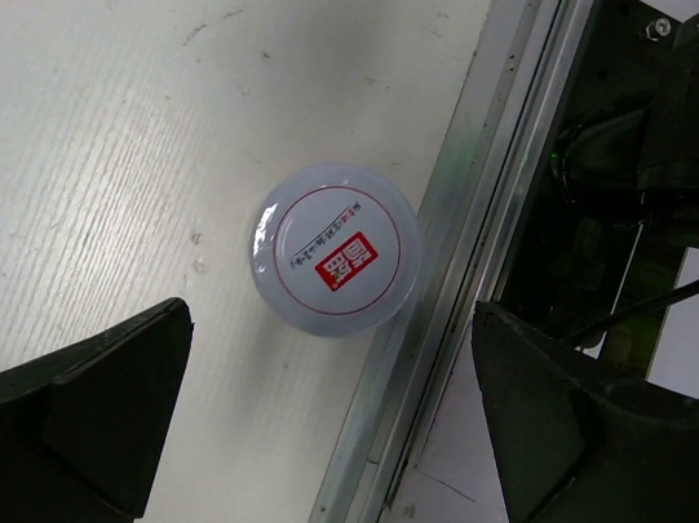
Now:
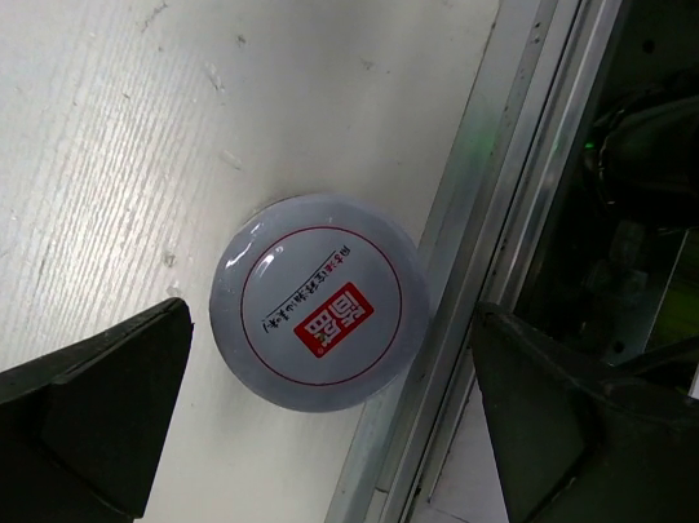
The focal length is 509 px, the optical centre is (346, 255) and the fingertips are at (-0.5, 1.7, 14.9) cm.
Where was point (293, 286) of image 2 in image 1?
[315, 232]
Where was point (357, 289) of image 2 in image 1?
[365, 237]
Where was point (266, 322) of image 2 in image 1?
[293, 260]
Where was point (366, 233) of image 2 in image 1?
[373, 193]
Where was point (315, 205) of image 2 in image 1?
[333, 171]
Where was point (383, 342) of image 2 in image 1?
[384, 281]
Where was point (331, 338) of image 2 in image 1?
[344, 276]
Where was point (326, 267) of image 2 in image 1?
[341, 219]
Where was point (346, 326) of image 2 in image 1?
[356, 266]
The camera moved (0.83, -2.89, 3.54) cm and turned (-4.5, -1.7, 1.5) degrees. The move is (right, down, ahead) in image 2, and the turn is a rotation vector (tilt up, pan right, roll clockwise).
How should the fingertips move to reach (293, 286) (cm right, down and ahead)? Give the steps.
Match in image 1: (315, 232)
Lens distortion: small
With the camera's turn undone = (315, 232) rotated by (4.5, 1.7, -1.5) degrees = (329, 192)
Parallax in y = 192 - 286 = -94 px
Pixels from centre = 192 - 255 = -63 px
Depth = (focal length · move down - pixels from centre · move ahead) / parallax = (509 · (-2.89) - (-63) · 3.54) / (-94) = (-1471.01 - (-223.02)) / (-94) = -1247.99 / (-94) = 13.3 cm
Right of the camera = (x - centre x) · depth / focal length = (293 - 346) · 13.3 / 509 = -1.4 cm
Down from the camera = (y - centre y) · depth / focal length = (286 - 255) · 13.3 / 509 = 0.8 cm
Offset = (right, down, depth) - fingertips = (-1.4, 0.8, 13.3) - (-0.5, 1.7, 14.9) = (-0.9, -0.9, -1.6) cm
Between the fingers? no
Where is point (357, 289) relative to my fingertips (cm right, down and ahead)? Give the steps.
Match in image 1: (365, 237)
Lens distortion: small
With the camera's turn undone = (365, 237) rotated by (4.5, 1.7, -1.5) degrees = (379, 196)
Parallax in y = 196 - 289 = -93 px
Pixels from centre = 196 - 255 = -59 px
Depth = (focal length · move down - pixels from centre · move ahead) / parallax = (509 · (-2.89) - (-59) · 3.54) / (-93) = (-1471.01 - (-208.86)) / (-93) = -1262.15 / (-93) = 13.6 cm
Right of the camera = (x - centre x) · depth / focal length = (357 - 346) · 13.6 / 509 = 0.3 cm
Down from the camera = (y - centre y) · depth / focal length = (289 - 255) · 13.6 / 509 = 0.9 cm
Offset = (right, down, depth) - fingertips = (0.3, 0.9, 13.6) - (-0.5, 1.7, 14.9) = (0.8, -0.8, -1.3) cm
Between the fingers? maybe
